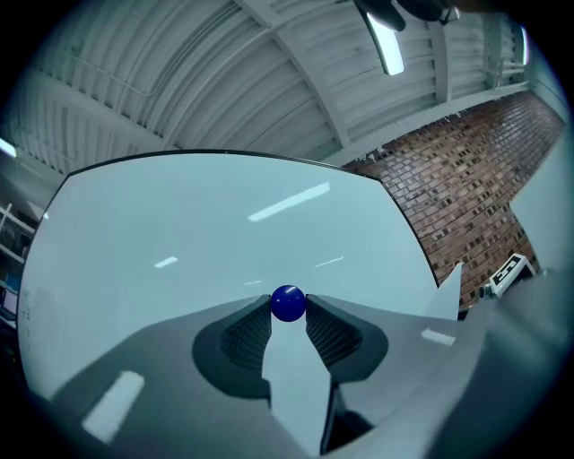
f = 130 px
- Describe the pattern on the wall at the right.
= brick pattern
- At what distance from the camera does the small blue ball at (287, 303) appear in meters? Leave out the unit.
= 0.107
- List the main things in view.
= gripper fingers, ball, whiteboard-like panel, wall, ceiling, lights
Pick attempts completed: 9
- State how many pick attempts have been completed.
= 9 attempts
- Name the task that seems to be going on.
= gripping a small round object
